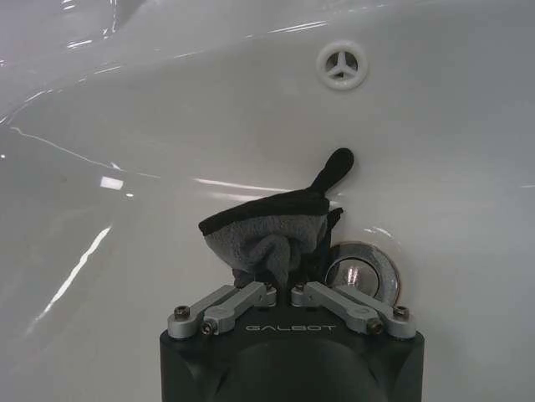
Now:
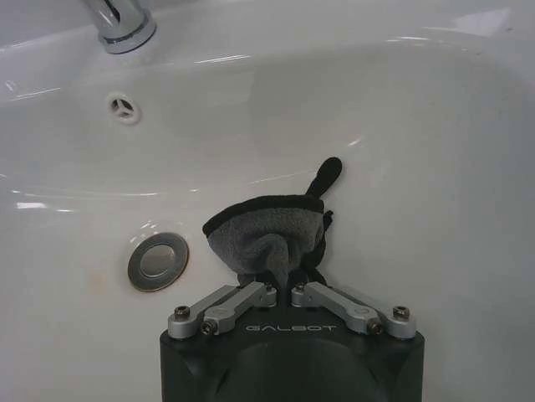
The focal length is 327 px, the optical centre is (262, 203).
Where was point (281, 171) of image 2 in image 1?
out of view
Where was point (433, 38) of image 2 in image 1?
out of view
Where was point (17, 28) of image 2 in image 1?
out of view
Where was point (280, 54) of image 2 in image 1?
out of view
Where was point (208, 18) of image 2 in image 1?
out of view
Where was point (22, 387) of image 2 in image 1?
out of view
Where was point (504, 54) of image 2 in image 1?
out of view
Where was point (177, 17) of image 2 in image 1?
out of view
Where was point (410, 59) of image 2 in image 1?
out of view
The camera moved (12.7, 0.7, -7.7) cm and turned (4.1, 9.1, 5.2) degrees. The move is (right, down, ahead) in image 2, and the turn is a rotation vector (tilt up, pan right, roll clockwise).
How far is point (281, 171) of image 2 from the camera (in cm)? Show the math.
Same point in image 1: out of view, so can't triangulate
Depth by eye ≈ 28.4 cm
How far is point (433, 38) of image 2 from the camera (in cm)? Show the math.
Same point in image 1: out of view, so can't triangulate
Depth by eye ≈ 19.5 cm
